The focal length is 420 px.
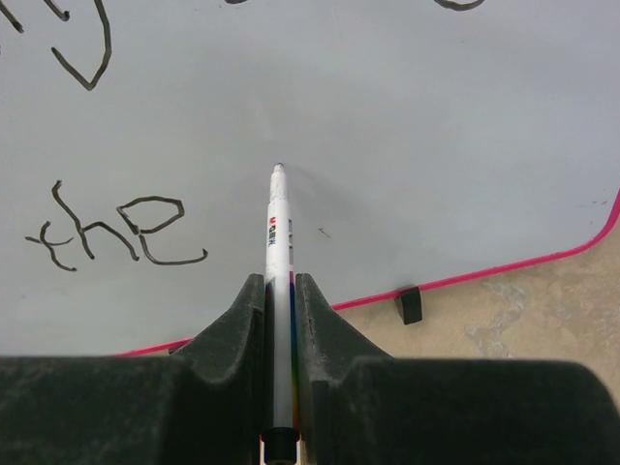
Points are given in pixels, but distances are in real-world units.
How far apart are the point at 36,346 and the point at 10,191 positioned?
0.403 ft

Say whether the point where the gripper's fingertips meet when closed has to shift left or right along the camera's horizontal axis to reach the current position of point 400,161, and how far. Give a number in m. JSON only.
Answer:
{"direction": "right", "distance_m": 0.056}

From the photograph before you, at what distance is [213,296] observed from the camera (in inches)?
10.27

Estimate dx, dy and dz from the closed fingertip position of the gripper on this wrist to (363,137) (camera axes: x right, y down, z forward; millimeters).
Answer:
(36, -64, 59)

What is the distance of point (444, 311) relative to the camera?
0.31 metres

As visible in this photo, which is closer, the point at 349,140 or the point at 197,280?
the point at 349,140

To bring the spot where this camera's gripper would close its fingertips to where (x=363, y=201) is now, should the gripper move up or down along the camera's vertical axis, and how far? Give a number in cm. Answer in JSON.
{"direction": "up", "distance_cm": 3.4}

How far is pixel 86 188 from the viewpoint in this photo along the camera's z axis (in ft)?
0.66

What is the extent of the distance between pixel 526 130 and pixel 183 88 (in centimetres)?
16.9

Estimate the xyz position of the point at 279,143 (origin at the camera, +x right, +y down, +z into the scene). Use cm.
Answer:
(-1.5, -4.3, 20.3)

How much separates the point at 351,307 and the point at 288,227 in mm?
158

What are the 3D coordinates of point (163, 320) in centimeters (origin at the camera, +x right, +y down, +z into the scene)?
(-9.6, 5.7, 26.7)

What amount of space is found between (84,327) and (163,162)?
0.445 feet

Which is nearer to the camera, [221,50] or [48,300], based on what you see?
[221,50]

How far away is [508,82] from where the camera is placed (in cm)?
20.1

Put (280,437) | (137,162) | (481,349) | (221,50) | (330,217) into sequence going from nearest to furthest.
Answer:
(280,437) < (221,50) < (137,162) < (330,217) < (481,349)

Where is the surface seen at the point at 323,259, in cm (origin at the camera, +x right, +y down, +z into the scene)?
(0.7, 1.6, 25.5)

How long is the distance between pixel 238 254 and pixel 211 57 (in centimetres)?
11.0

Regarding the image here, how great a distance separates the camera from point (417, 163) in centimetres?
22.3

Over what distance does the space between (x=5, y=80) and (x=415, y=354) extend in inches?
11.21

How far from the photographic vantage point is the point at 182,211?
8.63 inches

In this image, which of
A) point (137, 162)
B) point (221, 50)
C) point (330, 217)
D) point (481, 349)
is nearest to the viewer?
point (221, 50)

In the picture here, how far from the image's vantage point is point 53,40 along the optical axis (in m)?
0.16

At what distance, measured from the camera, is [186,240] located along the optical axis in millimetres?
231

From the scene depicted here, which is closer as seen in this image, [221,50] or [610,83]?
[221,50]

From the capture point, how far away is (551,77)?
20.2 cm

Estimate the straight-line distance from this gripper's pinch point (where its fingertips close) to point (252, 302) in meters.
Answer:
0.04
